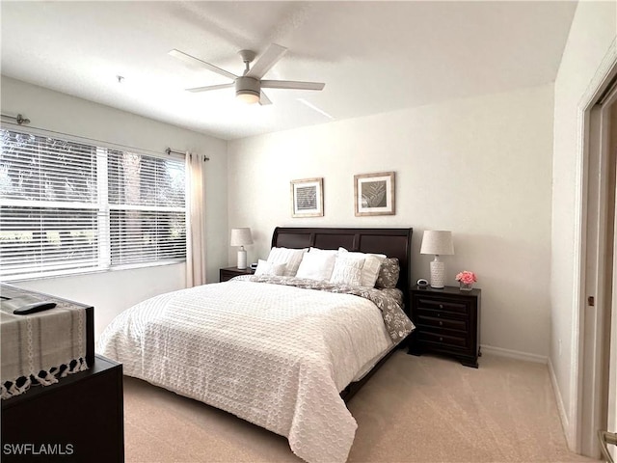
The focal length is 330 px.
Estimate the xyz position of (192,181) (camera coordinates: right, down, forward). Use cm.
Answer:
(-168, -72, 470)

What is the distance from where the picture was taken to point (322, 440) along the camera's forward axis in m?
1.76

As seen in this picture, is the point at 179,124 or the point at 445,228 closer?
the point at 445,228

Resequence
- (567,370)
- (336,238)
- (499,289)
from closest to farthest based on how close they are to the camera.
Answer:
(567,370), (499,289), (336,238)

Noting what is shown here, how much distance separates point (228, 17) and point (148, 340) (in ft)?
7.87

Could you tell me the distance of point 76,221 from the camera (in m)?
3.54

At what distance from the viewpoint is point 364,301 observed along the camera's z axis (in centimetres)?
287

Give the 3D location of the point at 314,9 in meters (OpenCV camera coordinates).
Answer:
(0.04, -1.40, 2.05)

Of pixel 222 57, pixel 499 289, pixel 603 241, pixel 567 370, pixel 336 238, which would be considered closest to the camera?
pixel 603 241

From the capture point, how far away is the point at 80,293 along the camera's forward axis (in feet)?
11.6

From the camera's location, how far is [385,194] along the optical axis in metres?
3.97

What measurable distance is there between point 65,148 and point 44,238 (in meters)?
0.97

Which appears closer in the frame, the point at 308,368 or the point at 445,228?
the point at 308,368

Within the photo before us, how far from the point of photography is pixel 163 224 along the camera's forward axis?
447cm

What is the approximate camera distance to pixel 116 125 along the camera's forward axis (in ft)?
12.7

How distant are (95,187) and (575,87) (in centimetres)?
449

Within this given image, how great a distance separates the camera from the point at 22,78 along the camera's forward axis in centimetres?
304

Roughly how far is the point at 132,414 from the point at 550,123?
4.31 metres

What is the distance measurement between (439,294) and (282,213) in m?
2.49

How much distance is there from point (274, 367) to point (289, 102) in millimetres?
2799

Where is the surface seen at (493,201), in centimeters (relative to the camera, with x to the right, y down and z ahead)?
(191, -31, 337)

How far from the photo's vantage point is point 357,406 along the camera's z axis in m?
2.43

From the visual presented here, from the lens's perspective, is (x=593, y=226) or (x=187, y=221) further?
(x=187, y=221)
